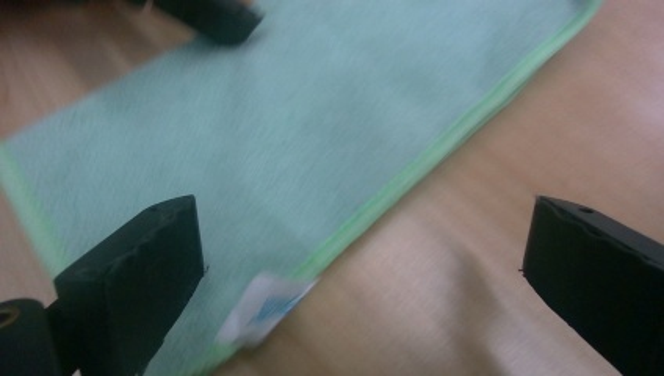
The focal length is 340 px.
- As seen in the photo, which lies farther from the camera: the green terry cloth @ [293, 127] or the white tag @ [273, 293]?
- Seen from the camera, of the green terry cloth @ [293, 127] and the white tag @ [273, 293] the further one is the green terry cloth.
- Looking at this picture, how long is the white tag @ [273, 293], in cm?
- At full length, the white tag @ [273, 293] measures close to 2.7 centimetres.
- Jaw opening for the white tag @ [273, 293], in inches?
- The physical width of the white tag @ [273, 293] comes out to 0.6 inches.
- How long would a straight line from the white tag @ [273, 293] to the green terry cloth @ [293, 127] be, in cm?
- The straight-line distance between the white tag @ [273, 293] and the green terry cloth @ [293, 127] is 6.7 centimetres.
